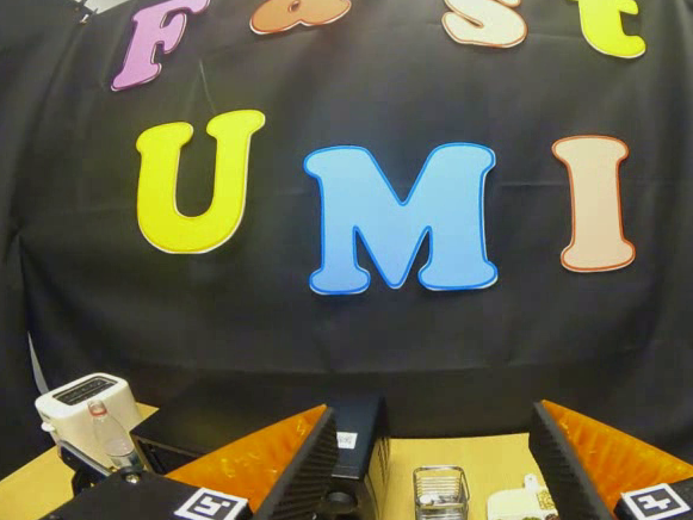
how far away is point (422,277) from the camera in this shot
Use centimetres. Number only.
62.9
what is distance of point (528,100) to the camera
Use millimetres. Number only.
570
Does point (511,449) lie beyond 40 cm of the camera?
Yes
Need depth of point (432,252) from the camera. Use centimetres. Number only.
62.4
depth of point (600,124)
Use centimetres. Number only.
54.0
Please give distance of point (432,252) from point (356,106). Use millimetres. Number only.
326
